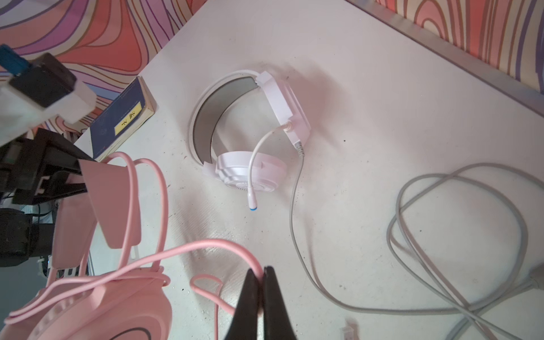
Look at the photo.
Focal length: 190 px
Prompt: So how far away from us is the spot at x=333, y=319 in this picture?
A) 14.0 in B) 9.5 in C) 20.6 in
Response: B

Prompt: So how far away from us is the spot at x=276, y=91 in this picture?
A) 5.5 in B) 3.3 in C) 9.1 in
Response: C

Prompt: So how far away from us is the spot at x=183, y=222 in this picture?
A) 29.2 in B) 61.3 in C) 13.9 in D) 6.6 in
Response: C

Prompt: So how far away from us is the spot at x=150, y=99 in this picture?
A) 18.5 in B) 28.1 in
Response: A

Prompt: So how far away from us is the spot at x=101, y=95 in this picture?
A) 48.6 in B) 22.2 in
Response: B

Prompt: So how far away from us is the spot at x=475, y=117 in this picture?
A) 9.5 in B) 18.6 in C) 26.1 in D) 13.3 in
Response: A

